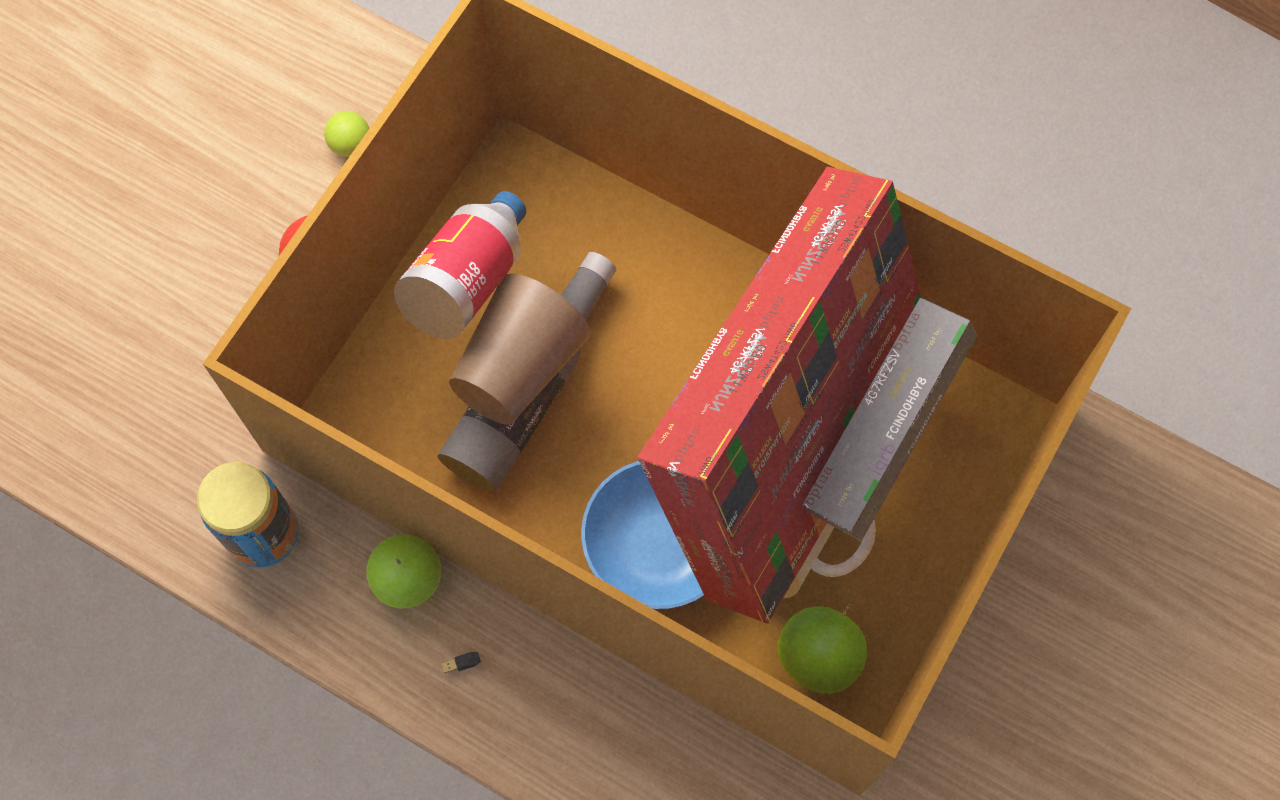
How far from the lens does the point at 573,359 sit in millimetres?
1528

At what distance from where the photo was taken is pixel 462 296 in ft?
4.55

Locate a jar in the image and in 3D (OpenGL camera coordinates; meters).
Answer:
(247,514), at (-0.318, -0.093, -1.407)

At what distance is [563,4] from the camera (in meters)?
2.54

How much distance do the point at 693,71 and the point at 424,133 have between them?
41.86 inches

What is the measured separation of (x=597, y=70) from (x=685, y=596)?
0.45 metres

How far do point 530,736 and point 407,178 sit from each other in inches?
19.38

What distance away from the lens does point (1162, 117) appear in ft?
8.11

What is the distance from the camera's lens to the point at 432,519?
4.562 feet

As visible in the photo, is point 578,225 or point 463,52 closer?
point 463,52

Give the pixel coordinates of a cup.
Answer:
(517, 348)

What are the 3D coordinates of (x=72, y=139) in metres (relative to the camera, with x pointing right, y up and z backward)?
(-0.540, 0.248, -1.653)

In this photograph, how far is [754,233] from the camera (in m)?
1.58

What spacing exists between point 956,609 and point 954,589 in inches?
6.02

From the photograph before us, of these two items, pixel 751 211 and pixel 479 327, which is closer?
pixel 479 327

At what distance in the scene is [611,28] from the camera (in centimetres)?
252.6

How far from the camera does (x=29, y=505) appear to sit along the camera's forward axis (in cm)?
153.2

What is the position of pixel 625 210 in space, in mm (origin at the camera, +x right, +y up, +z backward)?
(-14, 177, -1620)
